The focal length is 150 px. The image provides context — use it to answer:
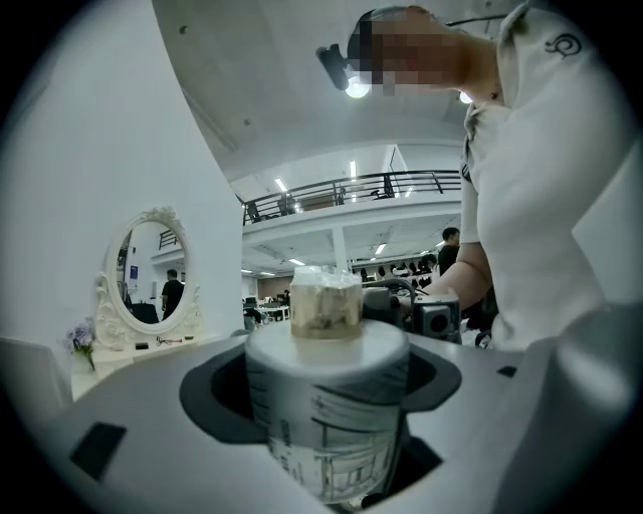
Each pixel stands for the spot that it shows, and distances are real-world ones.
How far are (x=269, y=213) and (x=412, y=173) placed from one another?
4.168 meters

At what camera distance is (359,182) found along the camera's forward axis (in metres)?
3.742

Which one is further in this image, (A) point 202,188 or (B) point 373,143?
(B) point 373,143

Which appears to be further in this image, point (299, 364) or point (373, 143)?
point (373, 143)

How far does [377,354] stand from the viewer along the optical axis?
66 millimetres

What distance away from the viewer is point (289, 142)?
3.814 metres

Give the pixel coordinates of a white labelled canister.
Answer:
(325,408)

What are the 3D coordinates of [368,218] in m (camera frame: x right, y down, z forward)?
(1.030, -0.844, 3.262)

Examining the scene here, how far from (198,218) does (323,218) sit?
110.68 inches

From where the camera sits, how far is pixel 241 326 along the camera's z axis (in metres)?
1.240

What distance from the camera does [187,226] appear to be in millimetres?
809

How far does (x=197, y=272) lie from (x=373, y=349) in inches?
46.66

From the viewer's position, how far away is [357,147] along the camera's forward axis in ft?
12.961

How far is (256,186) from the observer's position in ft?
15.930

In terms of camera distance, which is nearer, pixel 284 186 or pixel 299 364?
pixel 299 364

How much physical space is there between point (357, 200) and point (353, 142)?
77.11 inches

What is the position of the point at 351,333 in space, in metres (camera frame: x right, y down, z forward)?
(0.017, 0.045, 0.081)

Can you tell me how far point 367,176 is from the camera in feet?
11.875
